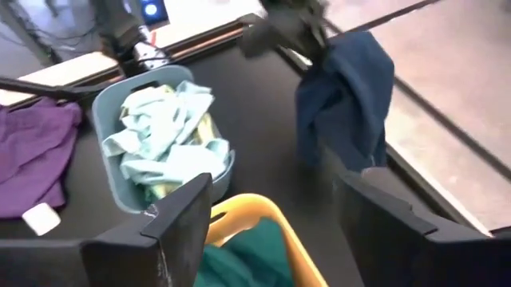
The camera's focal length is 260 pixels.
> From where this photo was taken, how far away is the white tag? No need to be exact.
Its depth is about 47 centimeters.
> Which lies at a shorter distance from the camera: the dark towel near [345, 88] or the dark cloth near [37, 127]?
Going with the dark towel.
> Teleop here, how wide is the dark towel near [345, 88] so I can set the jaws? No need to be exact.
Best guess: 13 centimeters.
